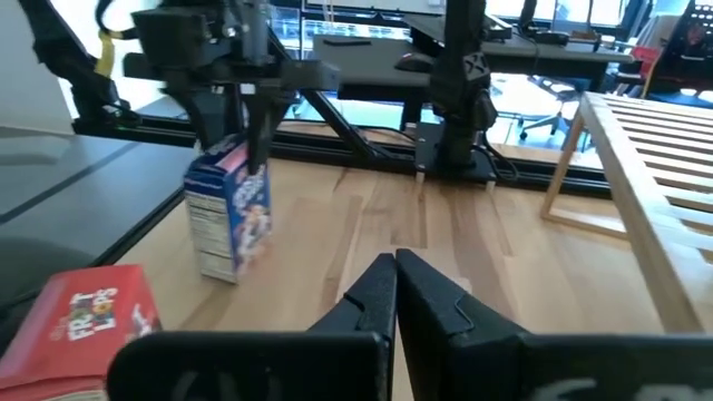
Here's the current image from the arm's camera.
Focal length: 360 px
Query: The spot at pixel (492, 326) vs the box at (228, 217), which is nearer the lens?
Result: the spot at pixel (492, 326)
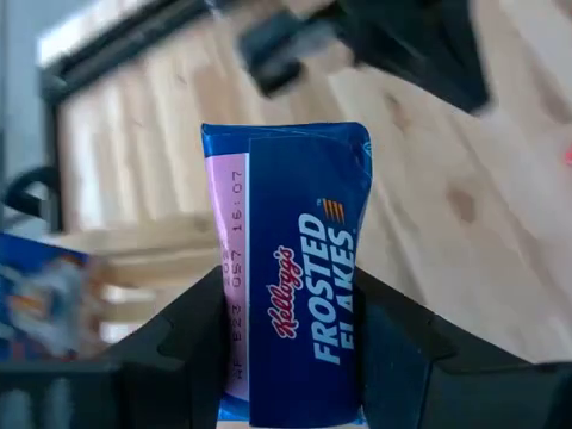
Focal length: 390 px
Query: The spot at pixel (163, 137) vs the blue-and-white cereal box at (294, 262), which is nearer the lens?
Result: the blue-and-white cereal box at (294, 262)
